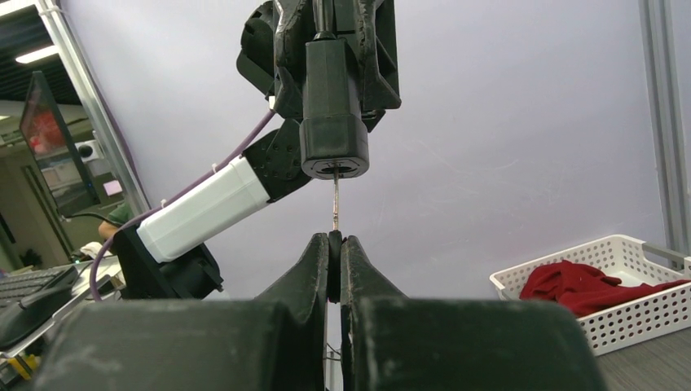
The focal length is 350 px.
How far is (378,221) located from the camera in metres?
0.722

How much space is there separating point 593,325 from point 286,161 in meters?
0.546

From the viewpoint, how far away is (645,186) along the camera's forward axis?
28.11 inches

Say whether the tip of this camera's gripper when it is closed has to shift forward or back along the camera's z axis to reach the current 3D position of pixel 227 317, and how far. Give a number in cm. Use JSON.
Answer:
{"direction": "back", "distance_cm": 11.6}

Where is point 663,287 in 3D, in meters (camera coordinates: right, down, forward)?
(0.509, 0.139, 0.550)

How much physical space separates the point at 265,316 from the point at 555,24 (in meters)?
0.807

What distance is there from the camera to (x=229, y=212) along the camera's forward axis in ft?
1.176

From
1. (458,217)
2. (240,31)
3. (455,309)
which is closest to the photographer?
(455,309)

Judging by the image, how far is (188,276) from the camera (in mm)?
426

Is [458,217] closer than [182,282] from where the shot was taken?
No

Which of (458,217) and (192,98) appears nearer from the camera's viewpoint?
(192,98)

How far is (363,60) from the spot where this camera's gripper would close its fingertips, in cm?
7.6

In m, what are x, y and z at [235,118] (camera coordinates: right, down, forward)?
(-0.203, -0.156, 0.676)

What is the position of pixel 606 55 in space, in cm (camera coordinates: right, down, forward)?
(50.2, -27.3, 65.9)

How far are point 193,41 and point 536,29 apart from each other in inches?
25.05

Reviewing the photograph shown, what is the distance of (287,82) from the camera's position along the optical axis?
0.521 ft

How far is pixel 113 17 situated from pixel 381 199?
603 mm

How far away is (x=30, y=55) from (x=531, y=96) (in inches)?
189.69

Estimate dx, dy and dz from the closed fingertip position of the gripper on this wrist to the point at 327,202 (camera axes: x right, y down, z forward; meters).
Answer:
(-0.024, -0.013, 0.561)

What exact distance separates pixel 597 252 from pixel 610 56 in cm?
39.0

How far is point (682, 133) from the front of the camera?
65.7 cm

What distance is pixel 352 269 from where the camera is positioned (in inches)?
3.96

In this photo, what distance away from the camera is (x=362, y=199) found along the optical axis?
712 mm

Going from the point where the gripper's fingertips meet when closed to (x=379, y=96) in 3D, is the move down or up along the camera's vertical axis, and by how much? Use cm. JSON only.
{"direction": "up", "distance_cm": 7.0}

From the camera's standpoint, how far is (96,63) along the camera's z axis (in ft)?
2.141

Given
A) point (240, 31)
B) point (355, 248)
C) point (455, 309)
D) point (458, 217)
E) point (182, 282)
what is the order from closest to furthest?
point (455, 309), point (355, 248), point (182, 282), point (240, 31), point (458, 217)

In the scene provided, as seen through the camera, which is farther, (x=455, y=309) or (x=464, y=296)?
(x=464, y=296)
